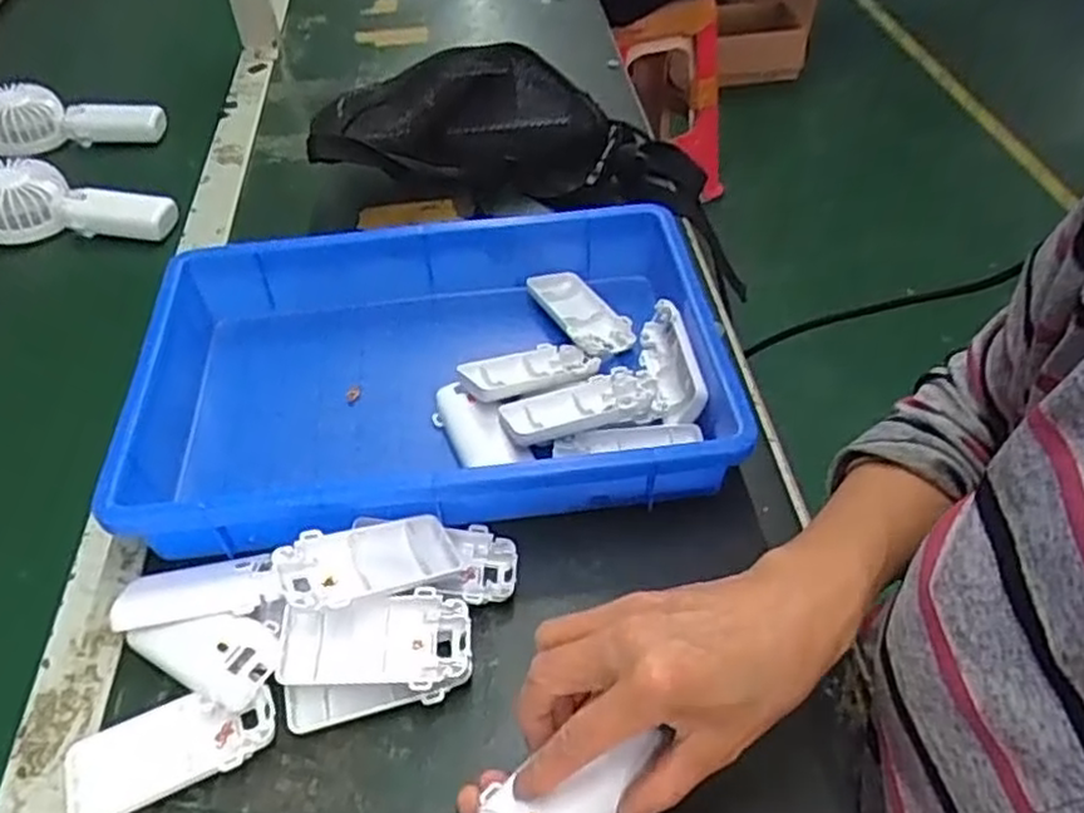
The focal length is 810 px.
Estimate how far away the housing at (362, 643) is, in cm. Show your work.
Endpoints: (283, 643), (470, 643)
Physical size ≈ 9.7 cm
Size in pixels = 470 - 283 = 187 px
Depth = focal length · physical size / size in pixels = 810 · 9.7 / 187 = 42.0 cm
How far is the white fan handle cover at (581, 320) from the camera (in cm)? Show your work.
Endpoints: (536, 276), (625, 351)
Physical size ≈ 8.7 cm
Size in pixels = √((625 - 536)² + (351 - 276)²) = 116 px
Depth = focal length · physical size / size in pixels = 810 · 8.7 / 116 = 60.7 cm
